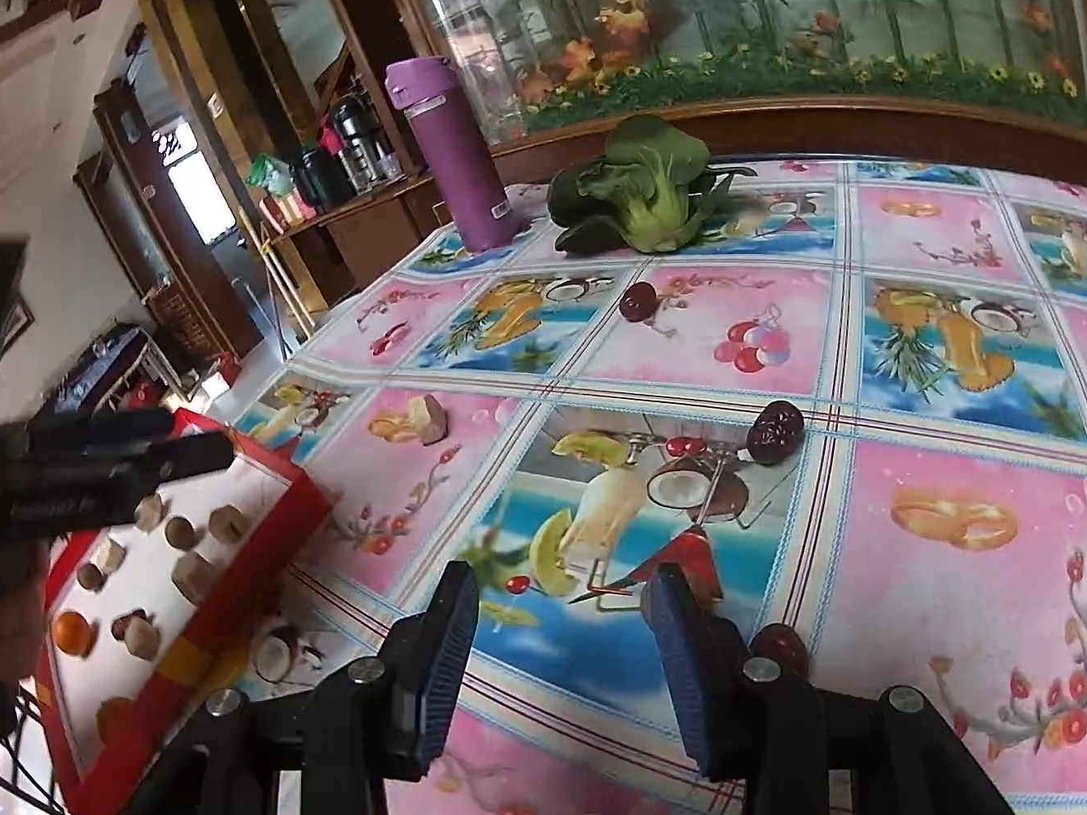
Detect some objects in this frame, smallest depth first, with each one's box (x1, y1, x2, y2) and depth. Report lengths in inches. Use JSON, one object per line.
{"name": "beige wooden block", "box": [173, 552, 217, 607], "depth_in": 8.6}
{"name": "beige wooden block", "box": [208, 505, 250, 545], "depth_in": 9.8}
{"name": "beige wooden block", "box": [406, 394, 449, 445], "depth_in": 10.1}
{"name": "green leafy vegetable", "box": [548, 115, 755, 256], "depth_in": 12.5}
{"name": "purple thermos bottle", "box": [385, 56, 518, 252], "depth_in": 15.1}
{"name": "black and silver kettle", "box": [330, 92, 400, 192], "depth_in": 59.2}

